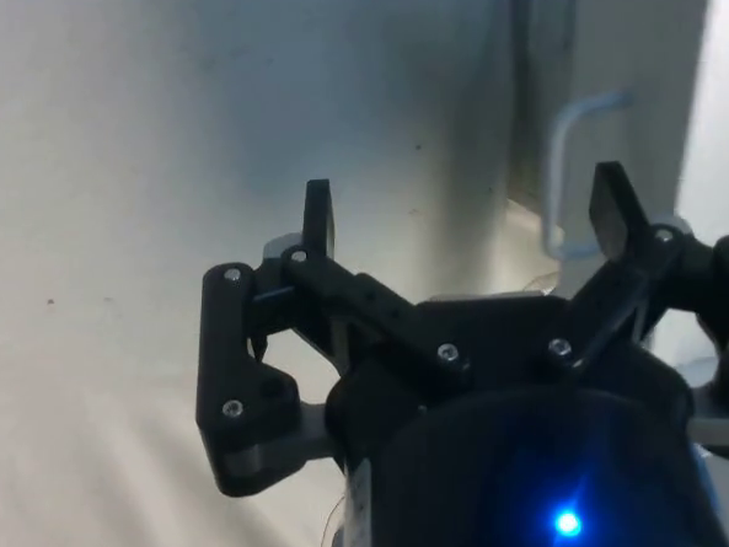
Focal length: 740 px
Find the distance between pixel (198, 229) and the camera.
0.47 m
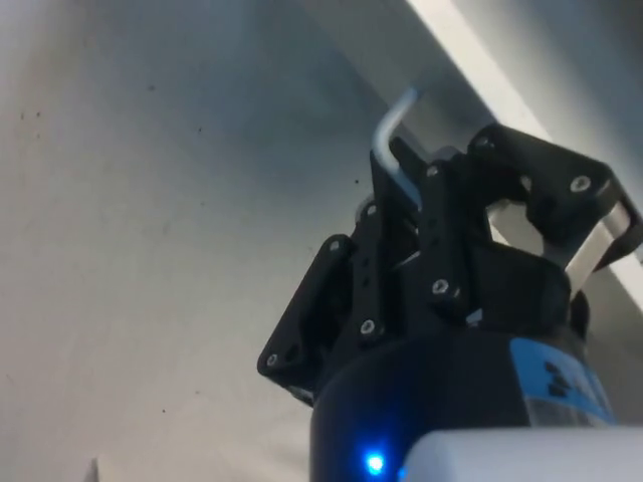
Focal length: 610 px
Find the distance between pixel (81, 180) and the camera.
0.47 m
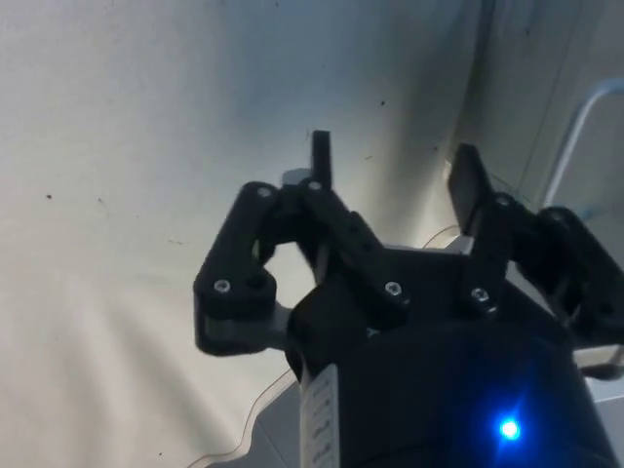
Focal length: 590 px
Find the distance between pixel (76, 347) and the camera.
0.47 m
